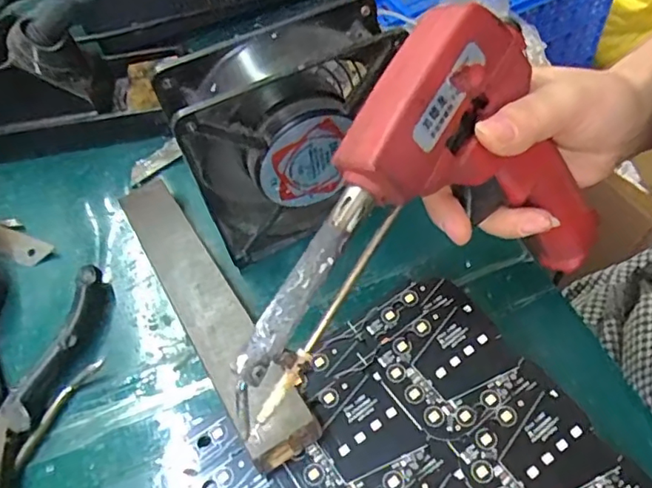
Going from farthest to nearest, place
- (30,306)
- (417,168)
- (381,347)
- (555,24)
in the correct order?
(555,24)
(30,306)
(381,347)
(417,168)

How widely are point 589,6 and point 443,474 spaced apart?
109.4 cm

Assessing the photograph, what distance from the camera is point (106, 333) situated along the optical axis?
0.32m

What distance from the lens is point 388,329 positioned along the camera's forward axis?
0.889 ft

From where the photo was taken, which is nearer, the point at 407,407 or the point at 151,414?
the point at 407,407

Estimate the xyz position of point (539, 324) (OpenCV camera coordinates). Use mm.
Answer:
(116, 44, 301)

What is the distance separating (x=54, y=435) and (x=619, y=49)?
142.7cm

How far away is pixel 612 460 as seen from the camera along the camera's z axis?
0.22 m

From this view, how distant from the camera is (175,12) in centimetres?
44.7

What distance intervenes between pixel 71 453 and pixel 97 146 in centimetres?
21.5

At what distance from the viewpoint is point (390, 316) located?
10.83 inches

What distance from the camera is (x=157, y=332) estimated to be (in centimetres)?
32.3

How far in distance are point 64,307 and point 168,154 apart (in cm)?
12.3

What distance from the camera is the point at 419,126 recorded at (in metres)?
0.21

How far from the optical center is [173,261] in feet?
1.03

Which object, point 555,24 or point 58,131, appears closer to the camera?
point 58,131

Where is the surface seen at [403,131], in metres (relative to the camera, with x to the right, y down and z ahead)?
(0.028, -0.041, 0.204)

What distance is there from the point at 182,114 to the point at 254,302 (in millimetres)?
123

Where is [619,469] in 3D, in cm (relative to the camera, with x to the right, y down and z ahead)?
(11.8, 9.0, 22.1)

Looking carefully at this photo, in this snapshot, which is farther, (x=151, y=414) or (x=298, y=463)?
(x=151, y=414)

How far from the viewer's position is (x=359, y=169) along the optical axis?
0.676 ft

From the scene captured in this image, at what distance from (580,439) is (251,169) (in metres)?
0.20

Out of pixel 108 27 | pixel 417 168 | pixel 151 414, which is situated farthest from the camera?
pixel 108 27
